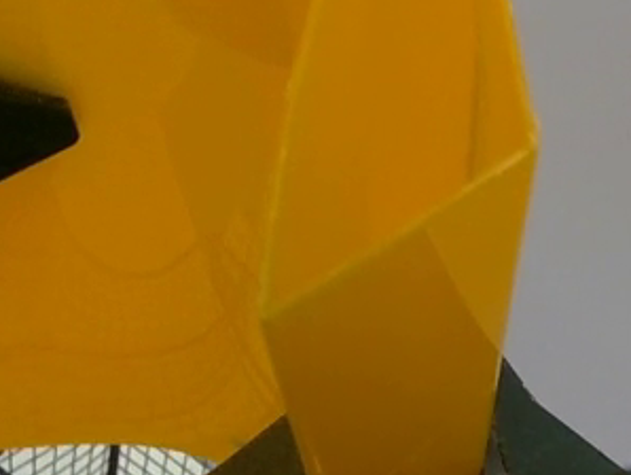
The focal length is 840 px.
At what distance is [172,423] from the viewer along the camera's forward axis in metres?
0.271

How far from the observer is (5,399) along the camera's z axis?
0.843 feet

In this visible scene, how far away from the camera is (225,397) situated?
0.264 meters

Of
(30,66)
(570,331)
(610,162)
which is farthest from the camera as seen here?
(570,331)

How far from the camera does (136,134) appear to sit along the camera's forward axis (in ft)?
0.750

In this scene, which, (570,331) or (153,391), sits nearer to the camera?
(153,391)

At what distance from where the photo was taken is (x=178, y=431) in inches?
10.72

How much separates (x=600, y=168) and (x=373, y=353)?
354mm

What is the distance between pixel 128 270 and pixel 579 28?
0.812ft

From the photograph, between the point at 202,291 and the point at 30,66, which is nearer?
the point at 30,66

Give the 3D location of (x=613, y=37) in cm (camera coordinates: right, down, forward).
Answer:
(13.8, -9.3, 37.2)

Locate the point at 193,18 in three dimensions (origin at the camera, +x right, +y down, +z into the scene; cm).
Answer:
(-3.0, -5.5, 21.4)

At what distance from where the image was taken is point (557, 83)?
0.396 m

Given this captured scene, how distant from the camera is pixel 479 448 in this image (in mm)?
90

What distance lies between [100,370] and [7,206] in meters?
0.060

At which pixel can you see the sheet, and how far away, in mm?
(157,28), 216 mm

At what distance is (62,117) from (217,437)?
114mm

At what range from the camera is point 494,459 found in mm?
88
